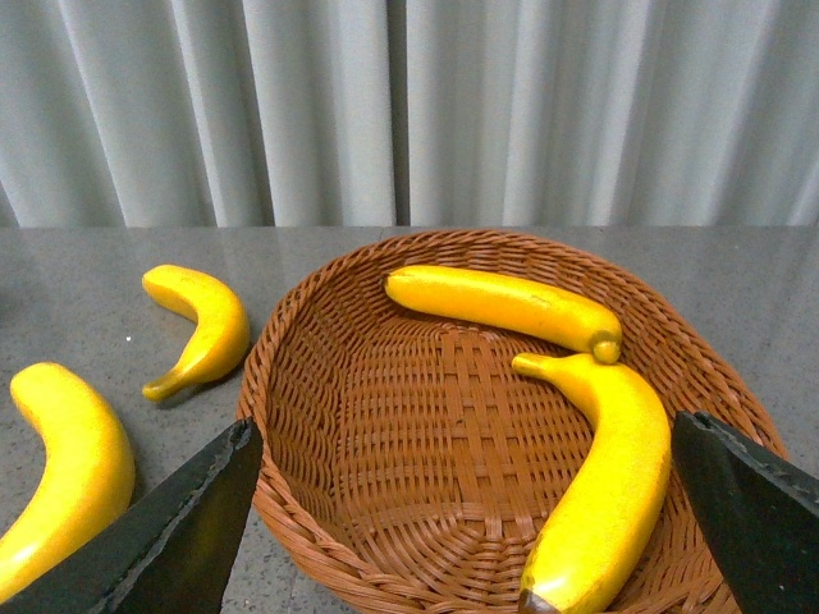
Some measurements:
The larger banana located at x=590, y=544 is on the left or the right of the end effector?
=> Right
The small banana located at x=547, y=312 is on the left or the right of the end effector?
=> Right
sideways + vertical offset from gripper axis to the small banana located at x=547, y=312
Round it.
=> Right: 9 cm, then down: 11 cm
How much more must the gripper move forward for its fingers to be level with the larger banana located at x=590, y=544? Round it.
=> 5 cm
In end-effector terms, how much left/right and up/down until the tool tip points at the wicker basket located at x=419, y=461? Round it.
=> Left: 0 cm, then down: 15 cm
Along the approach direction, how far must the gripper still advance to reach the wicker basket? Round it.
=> 13 cm
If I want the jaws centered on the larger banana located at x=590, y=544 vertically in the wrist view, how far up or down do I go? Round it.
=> Down: 10 cm
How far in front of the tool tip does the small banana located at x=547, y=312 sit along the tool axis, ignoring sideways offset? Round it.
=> 23 cm
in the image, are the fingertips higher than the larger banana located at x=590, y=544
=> Yes
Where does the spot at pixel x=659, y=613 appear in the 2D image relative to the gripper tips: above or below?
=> Below
